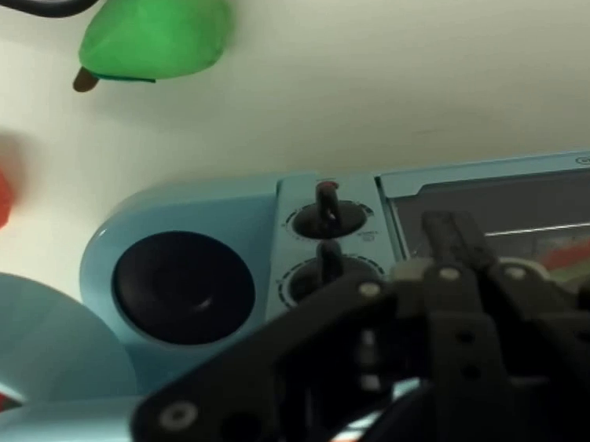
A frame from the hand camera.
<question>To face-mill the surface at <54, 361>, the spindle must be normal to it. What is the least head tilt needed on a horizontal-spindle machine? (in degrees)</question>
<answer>4</answer>
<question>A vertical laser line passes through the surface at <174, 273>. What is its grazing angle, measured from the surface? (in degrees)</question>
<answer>87</answer>
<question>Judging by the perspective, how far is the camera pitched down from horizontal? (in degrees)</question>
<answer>62</answer>
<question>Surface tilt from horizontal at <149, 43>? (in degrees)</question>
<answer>25</answer>
